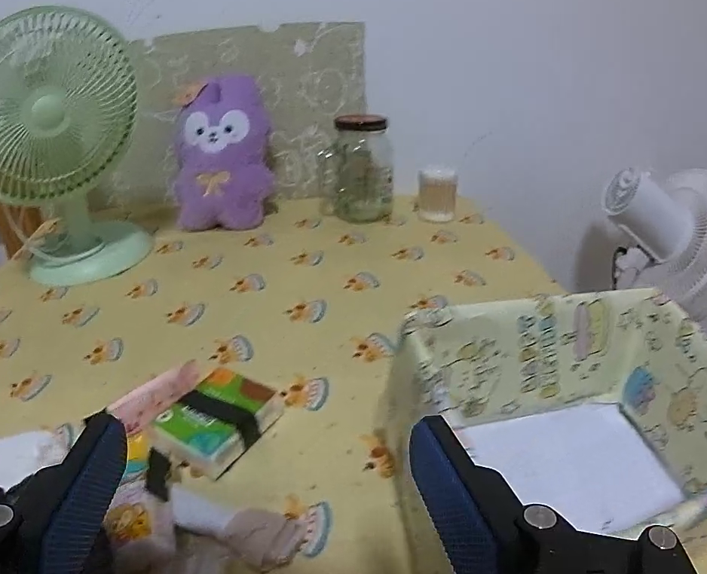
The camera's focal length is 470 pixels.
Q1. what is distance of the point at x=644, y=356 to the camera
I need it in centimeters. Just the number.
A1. 27.7

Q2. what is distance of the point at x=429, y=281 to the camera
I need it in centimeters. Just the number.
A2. 48.7

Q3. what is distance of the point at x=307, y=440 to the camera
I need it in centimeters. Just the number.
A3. 29.2

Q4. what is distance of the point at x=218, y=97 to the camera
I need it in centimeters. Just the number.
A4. 59.4

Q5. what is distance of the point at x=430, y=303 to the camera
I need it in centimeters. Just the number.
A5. 44.7

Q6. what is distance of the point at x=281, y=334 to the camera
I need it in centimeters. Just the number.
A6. 39.9

